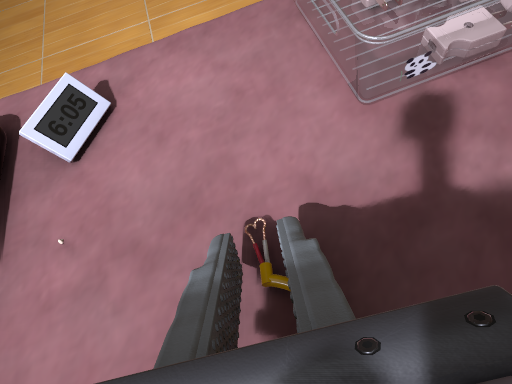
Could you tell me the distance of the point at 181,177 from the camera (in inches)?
9.58

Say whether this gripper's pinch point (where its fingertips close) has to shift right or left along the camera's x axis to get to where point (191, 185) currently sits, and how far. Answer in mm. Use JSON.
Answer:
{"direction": "left", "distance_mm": 47}

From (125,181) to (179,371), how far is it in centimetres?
20.3

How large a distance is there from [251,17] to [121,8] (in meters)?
1.196

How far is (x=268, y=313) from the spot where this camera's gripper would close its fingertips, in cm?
4.1

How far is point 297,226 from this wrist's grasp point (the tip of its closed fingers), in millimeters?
31

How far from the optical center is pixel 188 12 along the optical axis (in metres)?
1.179

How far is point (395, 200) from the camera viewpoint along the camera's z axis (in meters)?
0.208

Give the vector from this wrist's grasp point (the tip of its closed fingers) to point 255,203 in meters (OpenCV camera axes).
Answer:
(-0.002, -0.022, 0.040)

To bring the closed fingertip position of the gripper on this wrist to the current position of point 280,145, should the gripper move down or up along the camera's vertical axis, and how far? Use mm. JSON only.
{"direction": "up", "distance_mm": 62}

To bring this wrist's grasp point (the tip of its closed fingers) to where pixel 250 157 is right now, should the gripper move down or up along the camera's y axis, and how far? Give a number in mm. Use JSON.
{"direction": "up", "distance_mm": 54}

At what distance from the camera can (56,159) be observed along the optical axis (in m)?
0.273

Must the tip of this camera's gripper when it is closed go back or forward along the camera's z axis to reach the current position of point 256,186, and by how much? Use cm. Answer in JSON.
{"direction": "forward", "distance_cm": 4.6}

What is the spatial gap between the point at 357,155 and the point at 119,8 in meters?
1.360

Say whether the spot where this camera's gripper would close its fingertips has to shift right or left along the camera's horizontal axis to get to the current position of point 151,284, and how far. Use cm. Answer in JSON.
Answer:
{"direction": "left", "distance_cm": 6.7}

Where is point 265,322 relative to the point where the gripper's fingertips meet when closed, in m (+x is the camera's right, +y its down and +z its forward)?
(0.004, 0.044, 0.006)

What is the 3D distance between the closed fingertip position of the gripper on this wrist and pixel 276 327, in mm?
47

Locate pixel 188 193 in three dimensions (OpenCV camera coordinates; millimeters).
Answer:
(-47, 1, 236)

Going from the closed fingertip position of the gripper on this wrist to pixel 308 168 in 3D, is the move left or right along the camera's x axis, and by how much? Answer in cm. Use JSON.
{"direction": "right", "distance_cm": 3.4}

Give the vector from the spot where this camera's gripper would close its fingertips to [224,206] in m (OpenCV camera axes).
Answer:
(-0.023, -0.019, 0.043)
